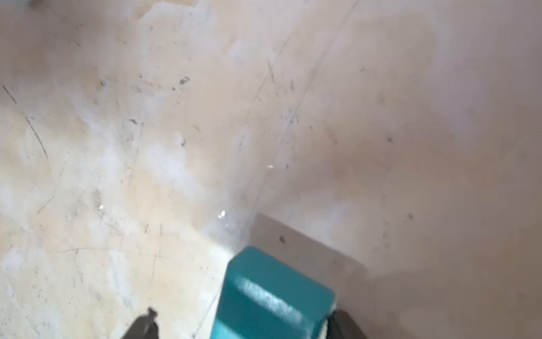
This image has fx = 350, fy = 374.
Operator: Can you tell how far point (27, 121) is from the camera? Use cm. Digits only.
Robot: 15.8
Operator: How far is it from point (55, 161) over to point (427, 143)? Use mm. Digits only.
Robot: 154
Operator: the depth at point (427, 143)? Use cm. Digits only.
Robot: 9.0
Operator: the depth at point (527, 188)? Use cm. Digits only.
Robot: 8.4
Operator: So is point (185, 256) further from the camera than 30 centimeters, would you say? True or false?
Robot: False.
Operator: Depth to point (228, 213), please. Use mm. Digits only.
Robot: 117
